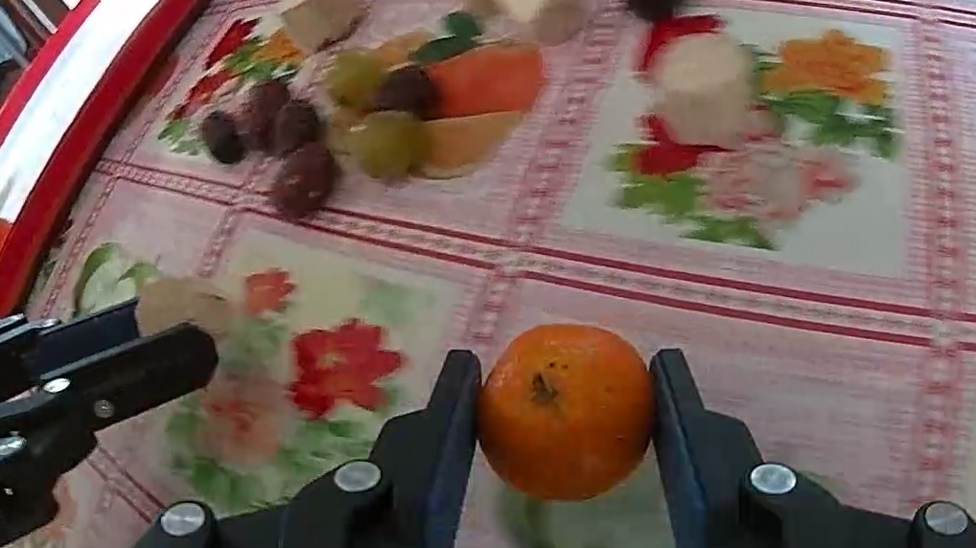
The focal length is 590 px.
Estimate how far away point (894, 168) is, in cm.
15.2
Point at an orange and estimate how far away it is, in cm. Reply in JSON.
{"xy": [565, 408], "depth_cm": 10.0}
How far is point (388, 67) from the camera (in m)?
0.229
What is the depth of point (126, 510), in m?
0.150
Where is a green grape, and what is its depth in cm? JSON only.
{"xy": [388, 140], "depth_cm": 18.5}
